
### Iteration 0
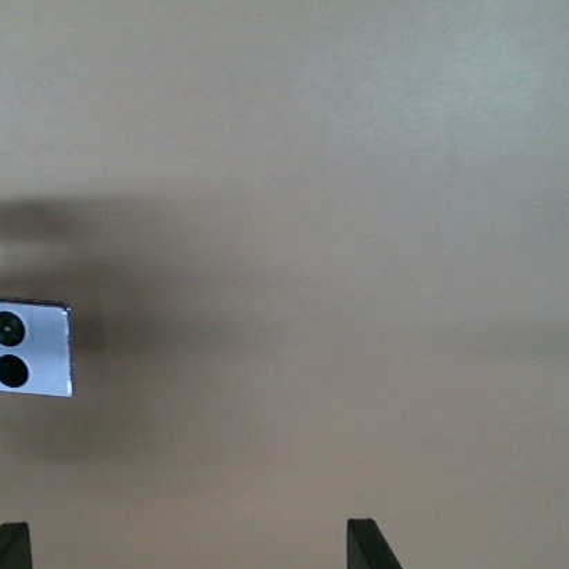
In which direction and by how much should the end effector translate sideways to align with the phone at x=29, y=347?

left: 155 mm

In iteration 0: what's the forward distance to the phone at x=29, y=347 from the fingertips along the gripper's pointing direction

304 mm


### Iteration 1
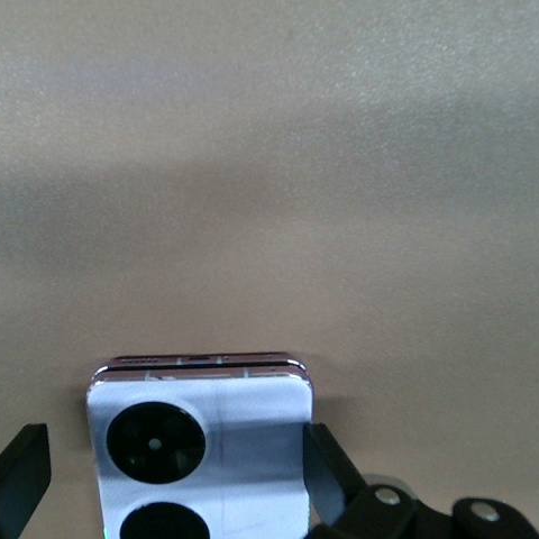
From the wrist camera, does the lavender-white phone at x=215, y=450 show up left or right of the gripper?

right

